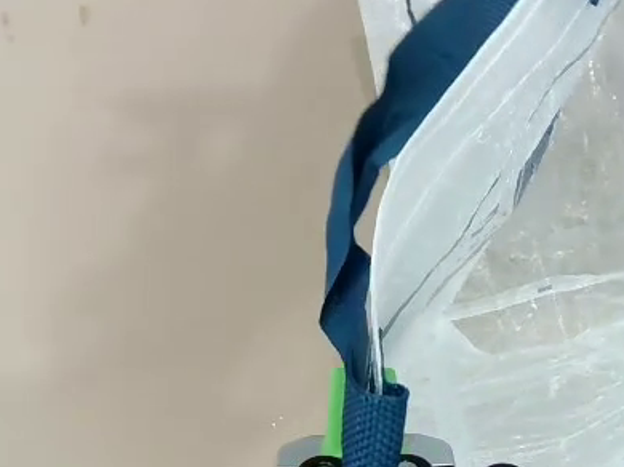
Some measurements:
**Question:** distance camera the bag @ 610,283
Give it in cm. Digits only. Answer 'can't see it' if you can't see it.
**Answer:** 34.9

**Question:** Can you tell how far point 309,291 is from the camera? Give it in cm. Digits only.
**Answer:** 36.9

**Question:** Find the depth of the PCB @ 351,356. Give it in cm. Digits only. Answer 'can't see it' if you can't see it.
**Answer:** can't see it

